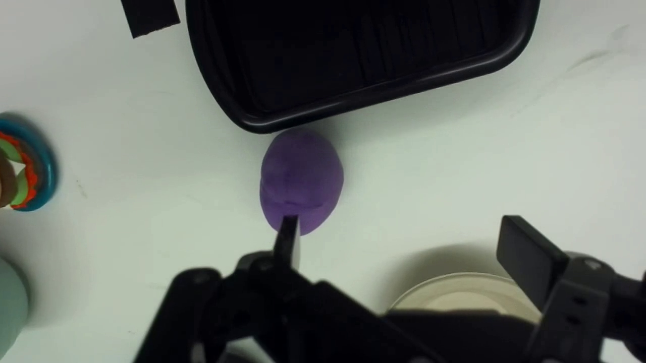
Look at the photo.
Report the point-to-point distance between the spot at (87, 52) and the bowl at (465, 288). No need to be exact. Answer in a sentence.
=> The Euclidean distance from the spot at (87, 52) to the bowl at (465, 288) measures 39 cm.
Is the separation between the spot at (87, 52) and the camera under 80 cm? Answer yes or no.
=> Yes.
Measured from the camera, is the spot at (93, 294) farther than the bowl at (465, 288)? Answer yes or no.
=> Yes.
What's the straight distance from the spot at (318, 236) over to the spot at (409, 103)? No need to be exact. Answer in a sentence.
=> The Euclidean distance from the spot at (318, 236) to the spot at (409, 103) measures 14 cm.
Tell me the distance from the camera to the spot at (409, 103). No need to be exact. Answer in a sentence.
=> The range from the camera to the spot at (409, 103) is 30 cm.
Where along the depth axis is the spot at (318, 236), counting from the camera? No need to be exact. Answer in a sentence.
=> The camera sees the spot at (318, 236) at a depth of 35 cm.
